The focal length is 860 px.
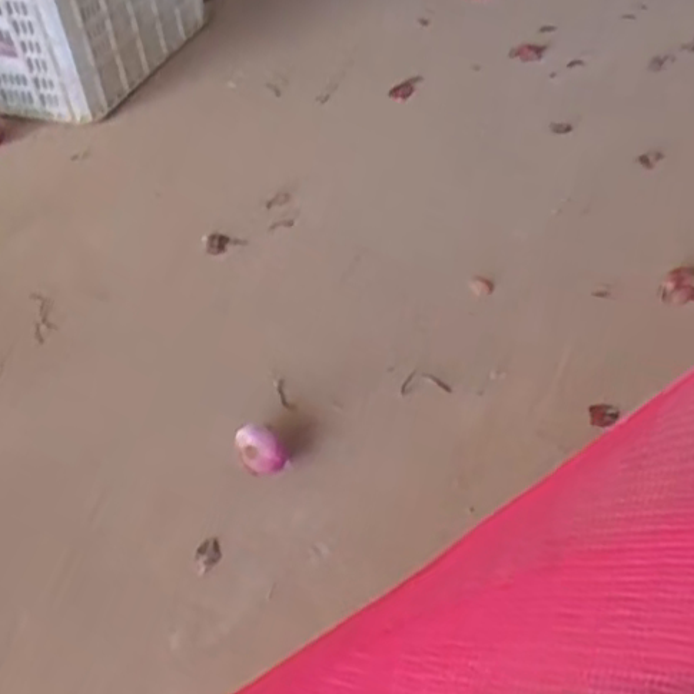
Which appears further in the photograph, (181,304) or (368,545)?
(181,304)

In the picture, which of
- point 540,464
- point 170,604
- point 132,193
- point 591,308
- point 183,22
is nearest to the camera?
point 170,604

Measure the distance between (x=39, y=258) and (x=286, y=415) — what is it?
0.539m

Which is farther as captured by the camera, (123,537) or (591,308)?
(591,308)

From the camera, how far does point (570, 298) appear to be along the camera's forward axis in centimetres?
122.5

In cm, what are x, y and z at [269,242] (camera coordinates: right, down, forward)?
(-12.6, -17.0, 139.3)

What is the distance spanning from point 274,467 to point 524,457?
306 millimetres

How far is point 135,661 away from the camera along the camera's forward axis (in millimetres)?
908

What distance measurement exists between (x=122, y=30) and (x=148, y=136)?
0.209 meters

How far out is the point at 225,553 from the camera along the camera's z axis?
98.0cm

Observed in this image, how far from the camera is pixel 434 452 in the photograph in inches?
41.26

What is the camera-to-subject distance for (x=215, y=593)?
95.1cm

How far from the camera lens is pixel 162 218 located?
142.8cm

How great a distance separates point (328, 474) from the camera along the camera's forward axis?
1.037 m

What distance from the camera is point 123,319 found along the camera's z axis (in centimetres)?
125.6

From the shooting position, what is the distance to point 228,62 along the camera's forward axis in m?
1.697

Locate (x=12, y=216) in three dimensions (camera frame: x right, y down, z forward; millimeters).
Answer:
(-571, -222, 1462)

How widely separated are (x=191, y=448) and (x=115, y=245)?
0.465 metres

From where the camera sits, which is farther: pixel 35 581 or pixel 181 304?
pixel 181 304

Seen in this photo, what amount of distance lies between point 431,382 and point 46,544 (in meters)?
0.507

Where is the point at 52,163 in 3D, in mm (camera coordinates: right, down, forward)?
(-540, -335, 1566)

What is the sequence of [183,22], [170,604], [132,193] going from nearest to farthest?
1. [170,604]
2. [132,193]
3. [183,22]

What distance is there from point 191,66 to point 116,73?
0.145 meters
